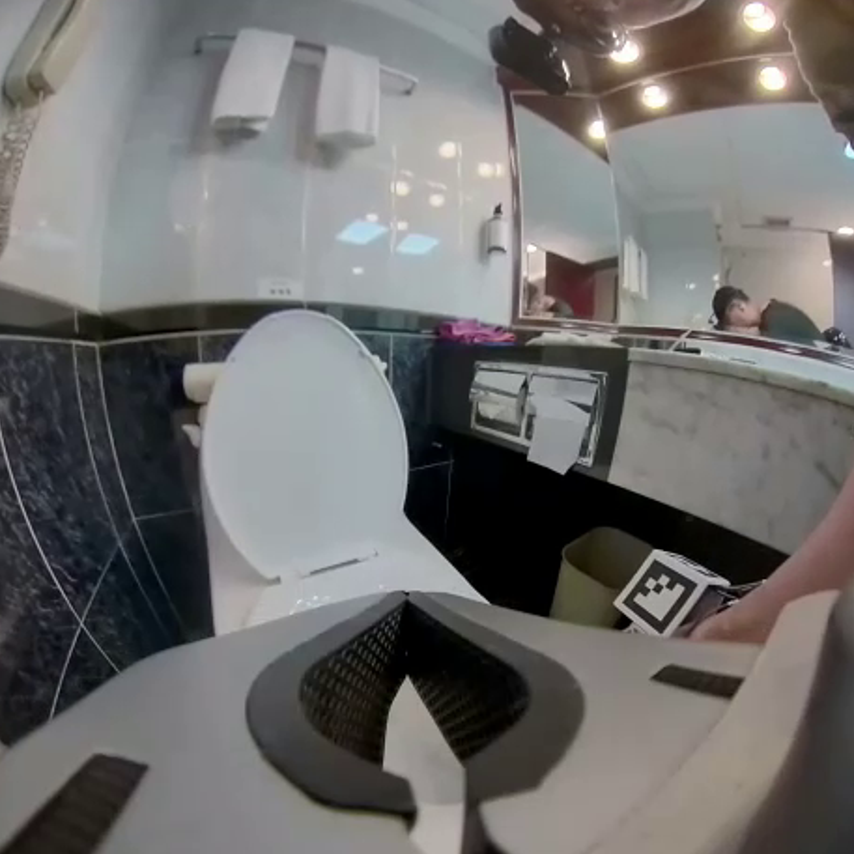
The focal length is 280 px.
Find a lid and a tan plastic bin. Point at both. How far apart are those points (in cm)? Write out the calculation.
Lid: at (303, 440), depth: about 46.0 cm
Tan plastic bin: at (602, 561), depth: about 71.5 cm
Offset in the image plane: about 84.5 cm
Depth offset = 71.5 - 46.0 = 25.5 cm
Total distance = sqrt(offset in the image plane^2 + depth offset^2) = sqrt(84.5^2 + 25.5^2) = 88.3 cm
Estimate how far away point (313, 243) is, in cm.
55.7
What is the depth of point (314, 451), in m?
0.471
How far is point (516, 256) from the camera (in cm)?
84.0
